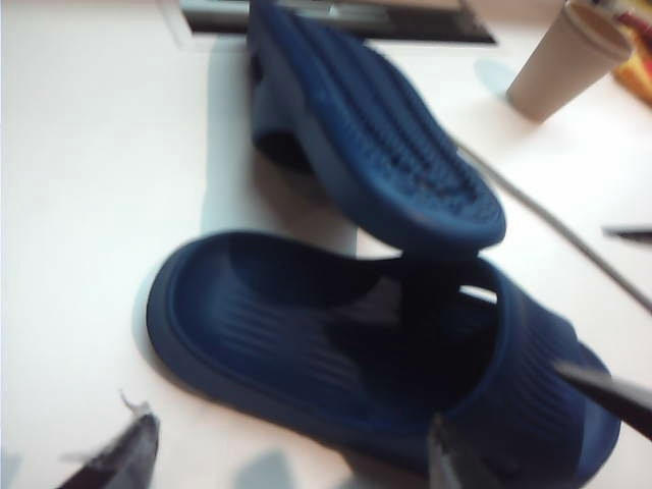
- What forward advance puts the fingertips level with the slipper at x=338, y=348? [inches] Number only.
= 4.7
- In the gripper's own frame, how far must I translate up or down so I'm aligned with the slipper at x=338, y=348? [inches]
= down 3.3
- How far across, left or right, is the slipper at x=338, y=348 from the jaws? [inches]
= right 0.4
